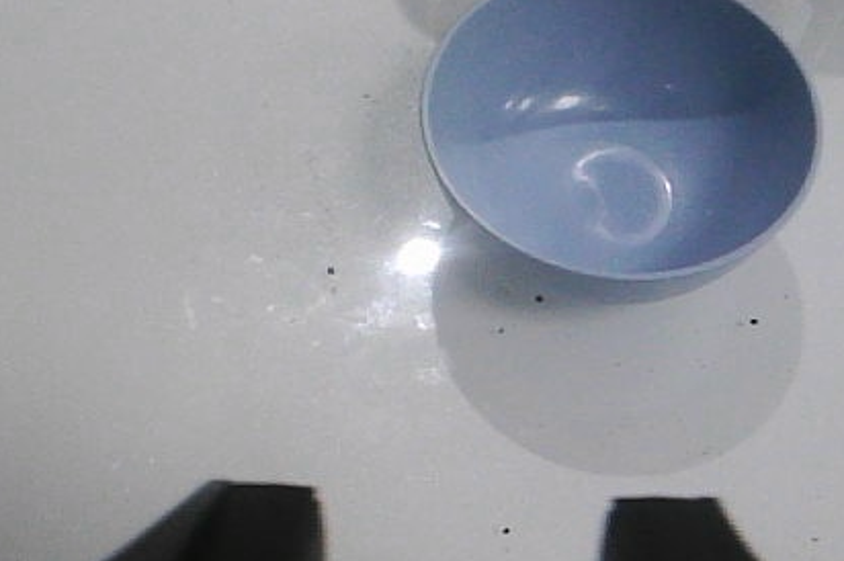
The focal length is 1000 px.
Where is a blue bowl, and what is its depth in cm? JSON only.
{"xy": [621, 125], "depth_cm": 40.0}
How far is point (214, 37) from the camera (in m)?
0.426
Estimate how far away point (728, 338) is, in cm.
36.5
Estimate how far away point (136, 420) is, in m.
0.346
